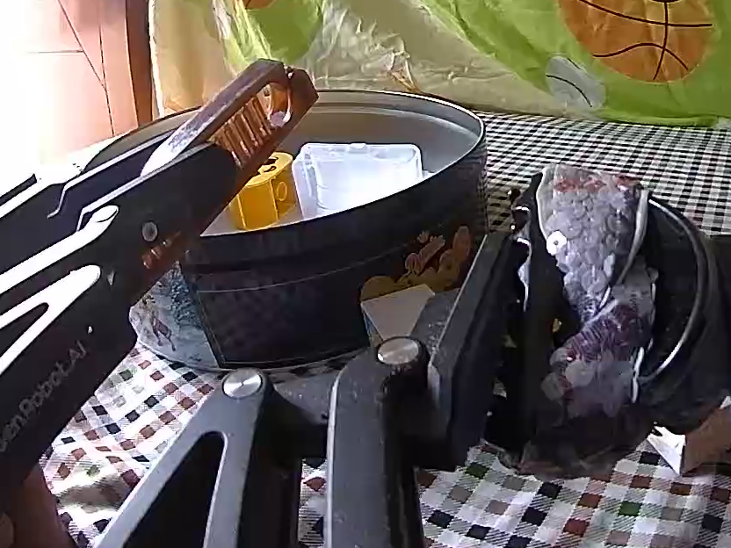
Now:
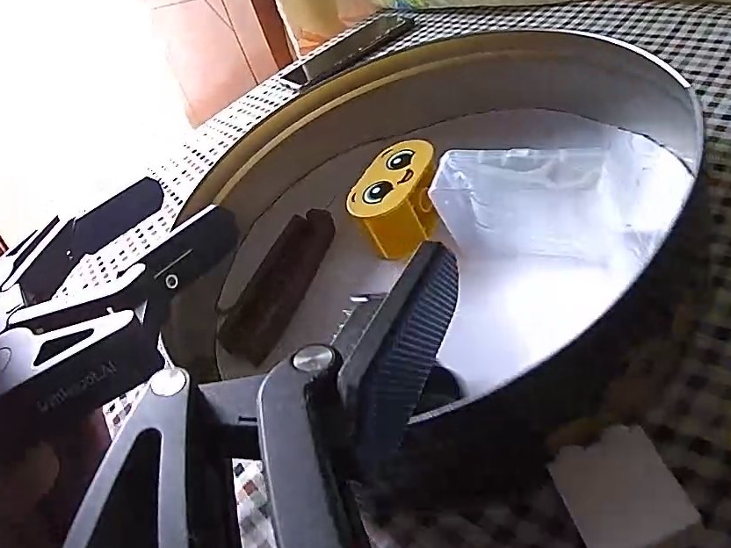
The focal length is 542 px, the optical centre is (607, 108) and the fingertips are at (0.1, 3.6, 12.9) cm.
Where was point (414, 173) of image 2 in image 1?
[276, 167]
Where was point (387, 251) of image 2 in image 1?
[246, 223]
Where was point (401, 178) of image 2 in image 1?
[266, 170]
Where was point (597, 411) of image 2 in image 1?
[399, 277]
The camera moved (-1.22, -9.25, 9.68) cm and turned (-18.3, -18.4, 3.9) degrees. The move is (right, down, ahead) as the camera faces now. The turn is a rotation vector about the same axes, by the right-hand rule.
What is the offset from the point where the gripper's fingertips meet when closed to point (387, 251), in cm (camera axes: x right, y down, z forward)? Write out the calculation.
Same point in image 1: (246, 223)
Lens distortion: too large to triangulate
Depth by eye ≈ 25.6 cm
Right of the camera ≈ -11.4 cm
Down from the camera ≈ 7.4 cm
From the fingertips = (right, down, depth) - fingertips = (-11.4, 7.4, 25.6) - (0.1, 3.6, 12.9) = (-11.5, 3.8, 12.7) cm
Between the fingers? no
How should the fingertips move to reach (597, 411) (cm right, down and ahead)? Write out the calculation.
Same point in image 1: (399, 277)
Lens distortion: large, but it has little effect on this depth
With the camera's turn undone = (399, 277) rotated by (18.3, 18.4, -3.9) degrees = (593, 99)
Shift in y = 99 - 411 = -312 px
Pixels from centre = 99 - 108 = -9 px
Depth = (focal length × move down - pixels from centre × move ahead) / shift = (542 × (-9.25) - (-9) × 9.68) / (-312) = (-5013.5 - (-87.12)) / (-312) = -4926.38 / (-312) = 15.8 cm
Right of the camera ≈ -0.3 cm
Down from the camera ≈ 10.0 cm
From the fingertips = (right, down, depth) - fingertips = (-0.3, 10.0, 15.8) - (0.1, 3.6, 12.9) = (-0.4, 6.4, 2.9) cm
Between the fingers? no
